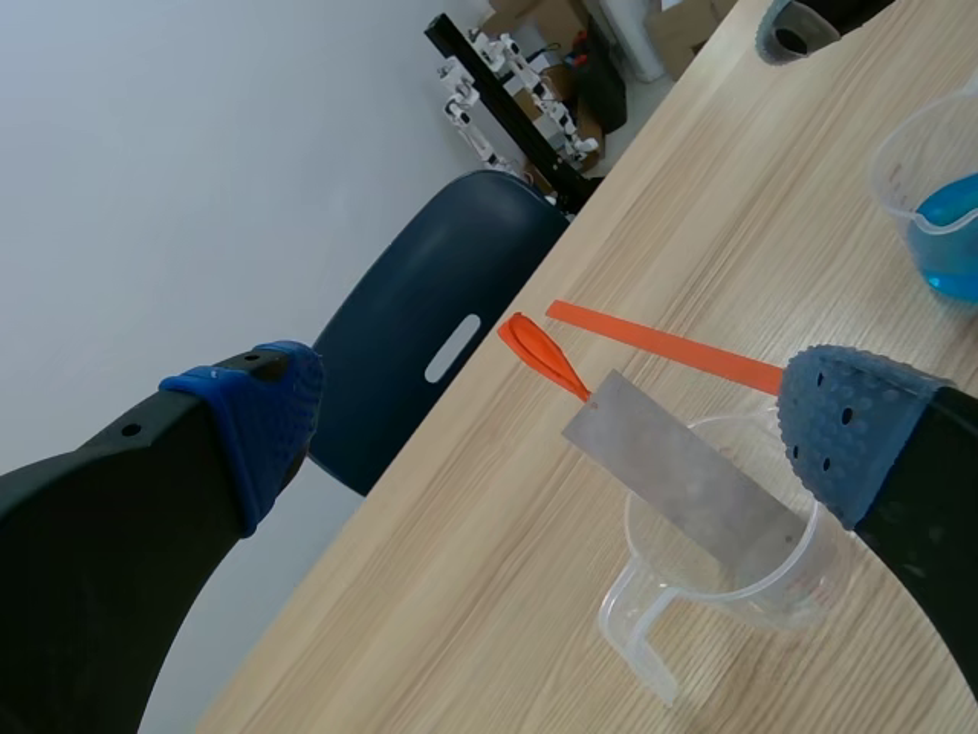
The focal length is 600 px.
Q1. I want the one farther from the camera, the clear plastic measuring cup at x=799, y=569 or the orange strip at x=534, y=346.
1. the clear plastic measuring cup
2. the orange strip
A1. 2

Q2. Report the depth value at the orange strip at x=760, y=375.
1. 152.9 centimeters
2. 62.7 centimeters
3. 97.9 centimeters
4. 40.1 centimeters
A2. 4

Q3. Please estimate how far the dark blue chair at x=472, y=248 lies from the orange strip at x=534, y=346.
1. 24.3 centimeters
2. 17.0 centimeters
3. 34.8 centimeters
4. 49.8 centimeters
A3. 4

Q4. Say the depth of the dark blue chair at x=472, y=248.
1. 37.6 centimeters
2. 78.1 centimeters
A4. 2

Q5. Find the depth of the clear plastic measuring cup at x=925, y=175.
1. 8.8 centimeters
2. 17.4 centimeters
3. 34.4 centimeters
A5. 3

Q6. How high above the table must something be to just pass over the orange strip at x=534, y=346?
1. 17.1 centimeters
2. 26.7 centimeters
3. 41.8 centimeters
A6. 1

